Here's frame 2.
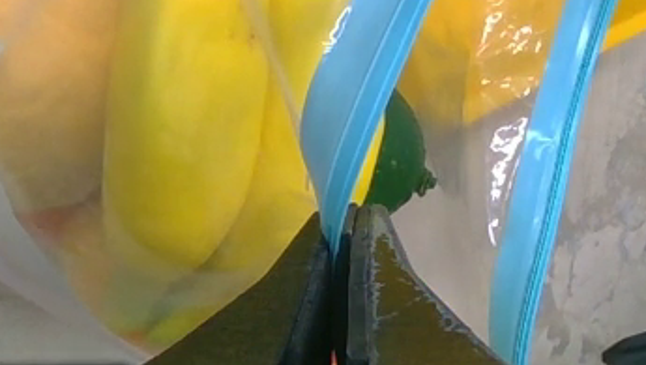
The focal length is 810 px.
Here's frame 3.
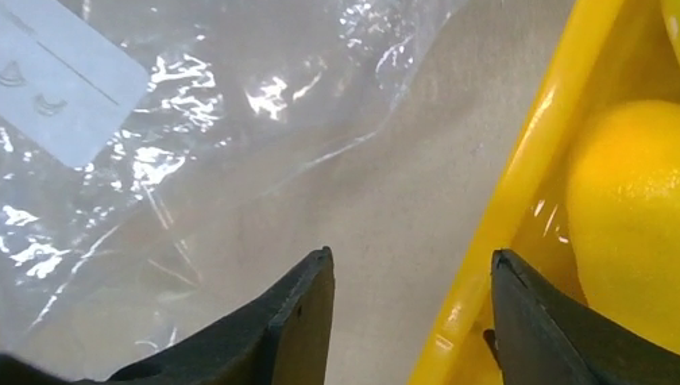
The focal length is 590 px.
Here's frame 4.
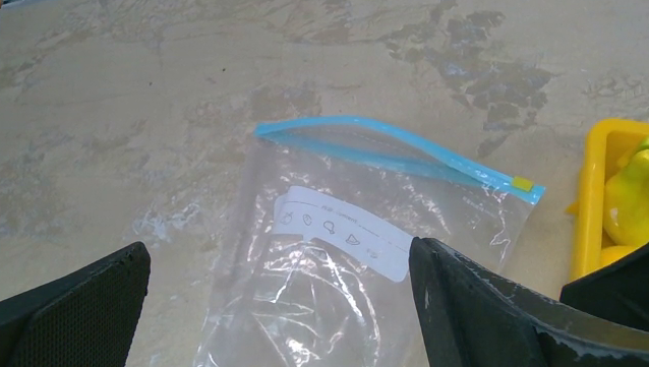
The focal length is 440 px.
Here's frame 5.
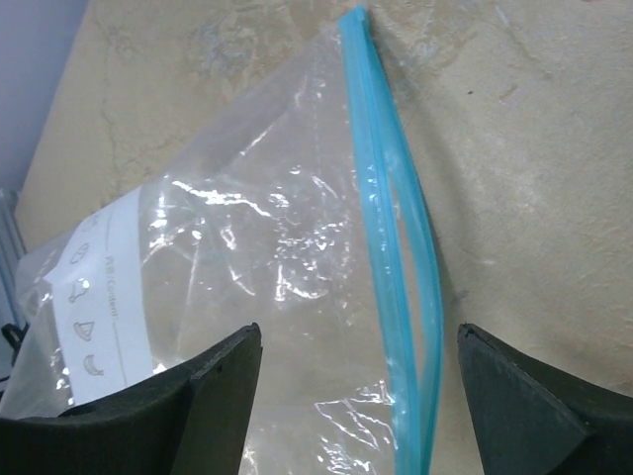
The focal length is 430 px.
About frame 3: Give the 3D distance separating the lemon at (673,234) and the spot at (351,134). About 5.8 inches.
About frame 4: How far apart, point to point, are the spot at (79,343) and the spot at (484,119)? About 15.5 inches.
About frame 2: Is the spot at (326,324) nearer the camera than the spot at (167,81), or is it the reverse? The spot at (326,324).
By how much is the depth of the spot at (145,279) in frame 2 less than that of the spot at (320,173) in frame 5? 2.0 inches.
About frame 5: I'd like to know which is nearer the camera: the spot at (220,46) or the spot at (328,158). The spot at (328,158).
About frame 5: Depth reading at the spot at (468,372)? About 5.0 inches.
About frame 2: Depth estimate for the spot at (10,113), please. About 7.5 inches.
